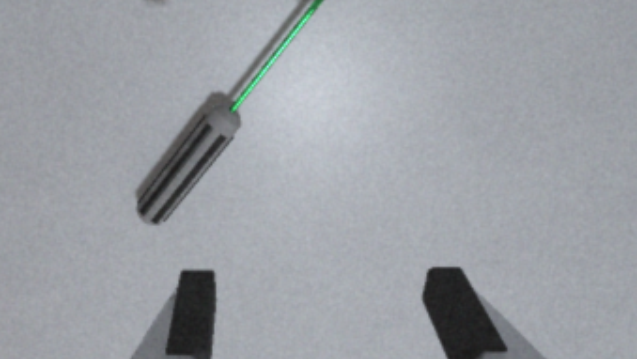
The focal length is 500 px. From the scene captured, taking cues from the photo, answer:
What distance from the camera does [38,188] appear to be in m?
0.25

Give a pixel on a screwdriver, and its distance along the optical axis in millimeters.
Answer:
(213, 132), 232 millimeters

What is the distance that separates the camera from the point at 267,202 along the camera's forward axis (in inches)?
10.75

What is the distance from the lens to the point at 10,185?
246 mm

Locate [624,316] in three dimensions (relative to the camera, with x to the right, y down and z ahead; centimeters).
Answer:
(19.5, 9.1, 35.2)

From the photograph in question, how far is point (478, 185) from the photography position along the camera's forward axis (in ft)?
0.94

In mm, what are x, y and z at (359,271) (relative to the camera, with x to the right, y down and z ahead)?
(23, 56, 305)

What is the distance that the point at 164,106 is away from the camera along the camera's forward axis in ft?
0.78

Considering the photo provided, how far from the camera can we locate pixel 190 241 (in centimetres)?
27.9

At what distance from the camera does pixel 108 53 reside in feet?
0.73

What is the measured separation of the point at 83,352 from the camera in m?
0.31
